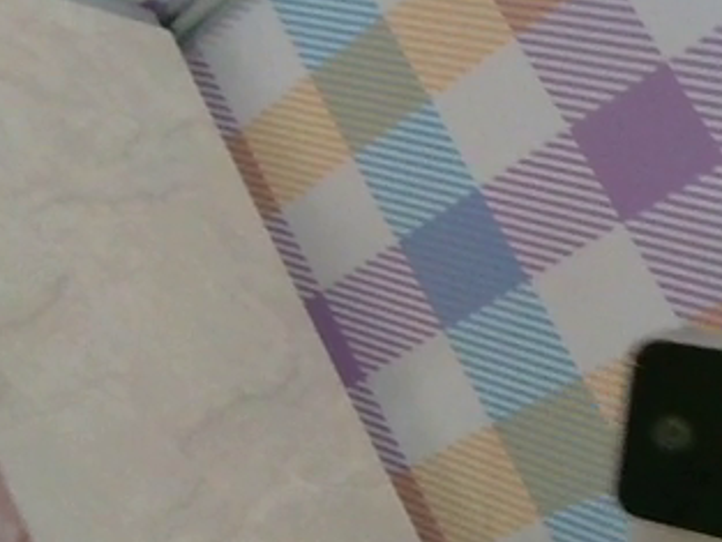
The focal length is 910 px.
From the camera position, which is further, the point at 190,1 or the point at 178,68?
the point at 190,1

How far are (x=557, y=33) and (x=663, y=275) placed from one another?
0.686ft

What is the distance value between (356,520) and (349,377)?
178mm

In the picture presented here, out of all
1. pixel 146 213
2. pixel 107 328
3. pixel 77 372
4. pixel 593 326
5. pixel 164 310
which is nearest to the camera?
pixel 77 372

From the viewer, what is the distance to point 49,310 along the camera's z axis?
1.762 feet

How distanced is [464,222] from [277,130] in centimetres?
20.8

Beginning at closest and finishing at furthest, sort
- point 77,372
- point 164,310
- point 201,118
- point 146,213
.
point 77,372 → point 164,310 → point 146,213 → point 201,118

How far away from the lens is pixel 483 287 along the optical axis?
75.4 cm

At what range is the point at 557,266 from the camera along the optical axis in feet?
2.372

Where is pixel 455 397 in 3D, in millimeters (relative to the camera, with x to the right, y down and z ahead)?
(81, 109, 766)

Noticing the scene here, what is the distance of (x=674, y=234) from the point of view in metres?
0.678

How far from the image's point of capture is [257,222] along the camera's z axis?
0.775 meters

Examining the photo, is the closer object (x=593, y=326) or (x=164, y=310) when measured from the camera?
(x=164, y=310)

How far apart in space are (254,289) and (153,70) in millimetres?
209

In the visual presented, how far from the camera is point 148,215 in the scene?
2.162 ft

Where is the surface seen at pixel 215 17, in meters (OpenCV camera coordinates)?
(-0.136, -0.238, 0.870)

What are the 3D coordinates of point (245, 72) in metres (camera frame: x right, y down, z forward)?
(-0.108, -0.186, 0.869)

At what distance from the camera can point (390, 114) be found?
0.794 meters

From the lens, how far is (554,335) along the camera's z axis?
2.377 ft

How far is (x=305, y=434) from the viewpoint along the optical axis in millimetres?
667

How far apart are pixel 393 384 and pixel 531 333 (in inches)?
5.34

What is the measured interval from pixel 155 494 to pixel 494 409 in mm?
323
